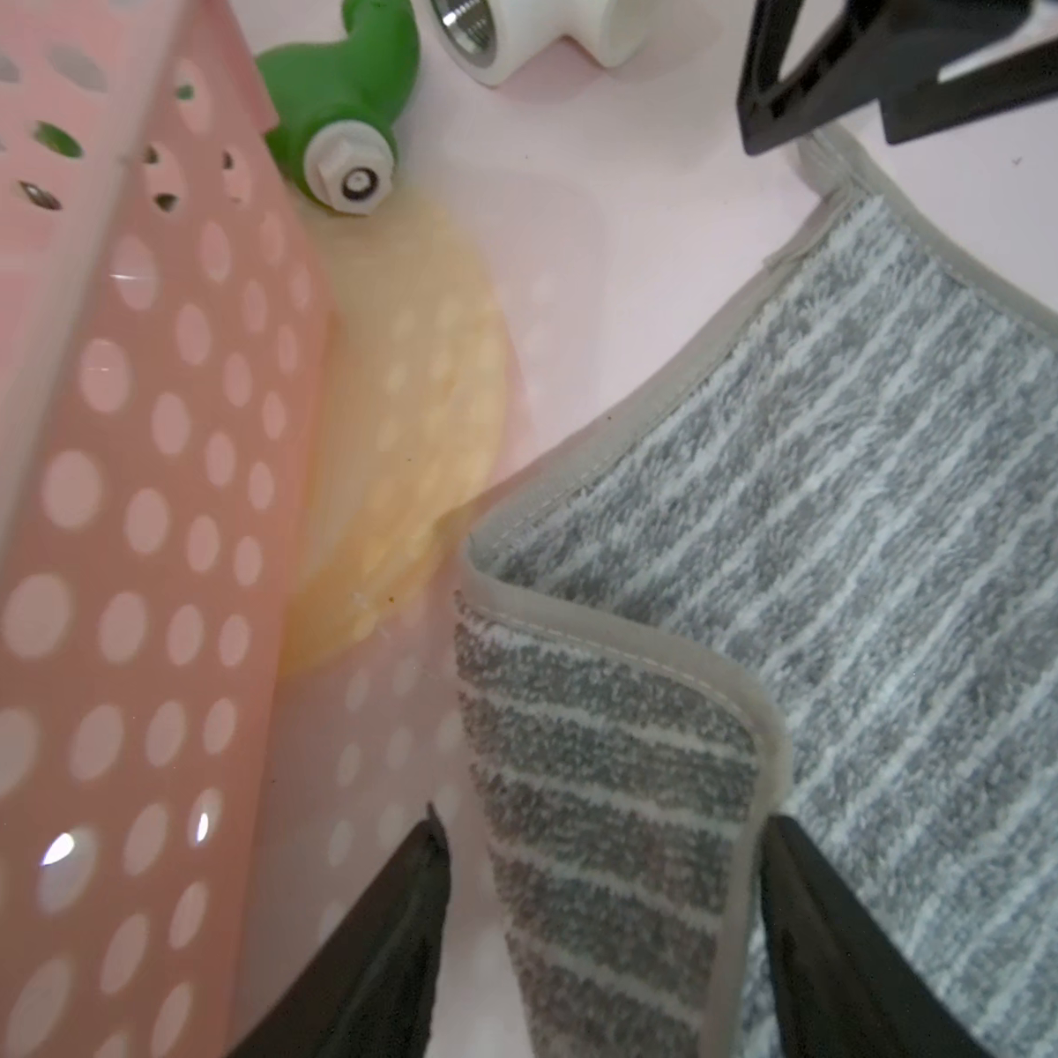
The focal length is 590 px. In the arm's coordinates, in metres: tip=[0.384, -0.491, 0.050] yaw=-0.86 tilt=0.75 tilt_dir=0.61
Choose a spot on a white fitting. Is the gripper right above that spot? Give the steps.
White fitting: pixel (495, 49)
Going straight down, the gripper lands at: (592, 810)
Offset right in the picture ≈ -0.028 m
Offset up in the picture ≈ 0.185 m
Picture right, in the arm's axes = (cos(yaw), sin(yaw)) = (cos(-0.86), sin(-0.86)) = (0.652, -0.758)
Picture up, in the arm's axes = (-sin(yaw), cos(yaw)) = (0.758, 0.652)
Move = offset right × picture right + offset up × picture up = -0.028 × (0.652, -0.758) + 0.185 × (0.758, 0.652) = (0.122, 0.142) m
Goal = tip + move = (0.384, -0.491) + (0.122, 0.142) = (0.506, -0.349) m
Length of the move = √(0.122² + 0.142²) = 0.187 m
Lined up (within 0.02 m)? 0.187 ≥ 0.02, so no
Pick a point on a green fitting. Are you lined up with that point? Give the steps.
Green fitting: pixel (337, 85)
Going straight down, the gripper lands at: (592, 810)
Offset right in the picture ≈ -0.065 m
Offset up in the picture ≈ 0.159 m
Picture right, in the arm's axes = (cos(yaw), sin(yaw)) = (cos(-0.86), sin(-0.86)) = (0.652, -0.758)
Picture up, in the arm's axes = (-sin(yaw), cos(yaw)) = (0.758, 0.652)
Move = offset right × picture right + offset up × picture up = -0.065 × (0.652, -0.758) + 0.159 × (0.758, 0.652) = (0.078, 0.153) m
Goal = tip + move = (0.384, -0.491) + (0.078, 0.153) = (0.462, -0.338) m
Length of the move = √(0.078² + 0.153²) = 0.172 m
Lined up (within 0.02 m)? 0.172 ≥ 0.02, so no
